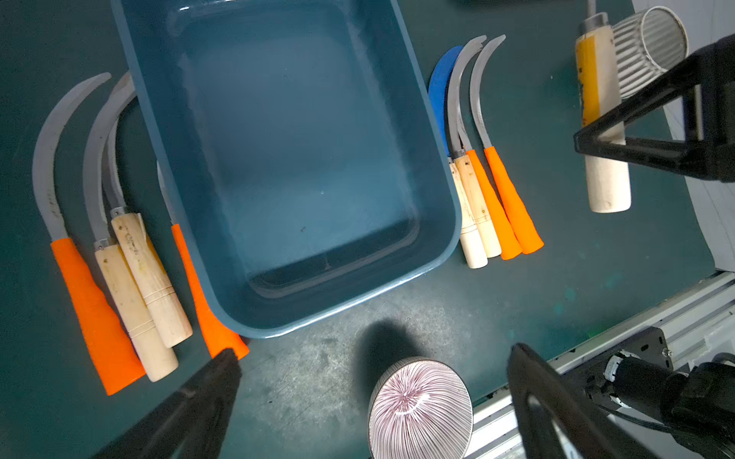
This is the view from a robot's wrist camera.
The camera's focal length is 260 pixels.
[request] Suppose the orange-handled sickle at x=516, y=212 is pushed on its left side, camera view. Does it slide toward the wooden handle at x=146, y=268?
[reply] no
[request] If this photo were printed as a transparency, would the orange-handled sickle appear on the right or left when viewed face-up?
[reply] right
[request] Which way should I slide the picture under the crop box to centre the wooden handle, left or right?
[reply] right
